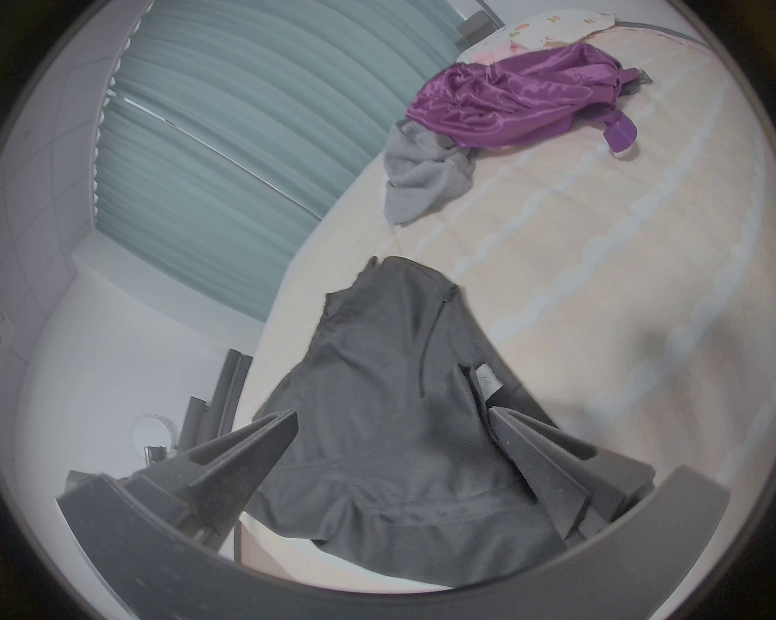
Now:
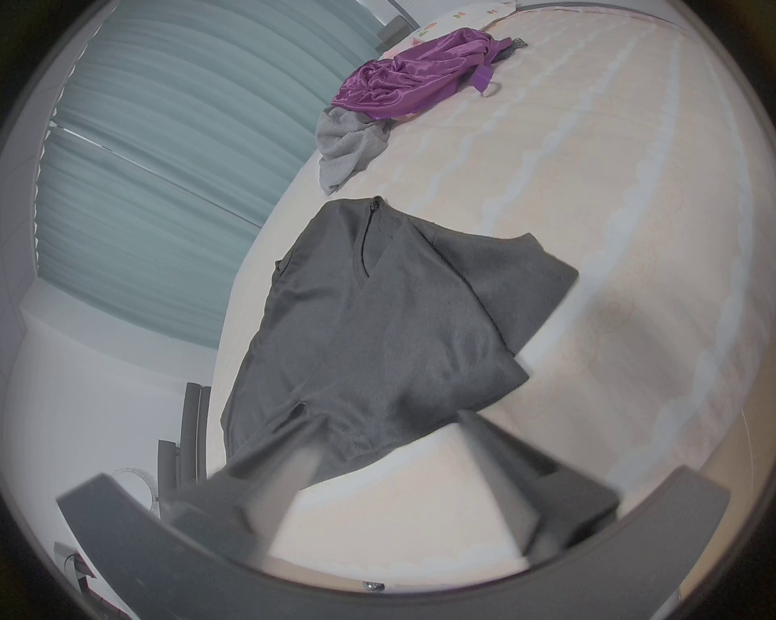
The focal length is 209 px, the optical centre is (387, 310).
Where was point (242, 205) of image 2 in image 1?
[304, 192]
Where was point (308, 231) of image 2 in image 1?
[364, 283]
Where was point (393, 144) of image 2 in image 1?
[482, 189]
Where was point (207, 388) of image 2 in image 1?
[248, 359]
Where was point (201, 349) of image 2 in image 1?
[249, 320]
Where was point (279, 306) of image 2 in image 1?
[323, 354]
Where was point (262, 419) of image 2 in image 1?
[291, 461]
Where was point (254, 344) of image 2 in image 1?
[294, 374]
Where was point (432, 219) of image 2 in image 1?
[519, 369]
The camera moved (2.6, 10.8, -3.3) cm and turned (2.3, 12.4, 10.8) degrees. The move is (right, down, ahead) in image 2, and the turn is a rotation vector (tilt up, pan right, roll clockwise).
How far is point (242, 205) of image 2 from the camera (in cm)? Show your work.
In image 1: (304, 192)
Lens distortion: too large to triangulate
Depth by eye ≈ 123.6 cm
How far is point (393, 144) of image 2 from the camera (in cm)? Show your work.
In image 1: (482, 189)
Lens distortion: too large to triangulate
Depth by eye ≈ 27.7 cm
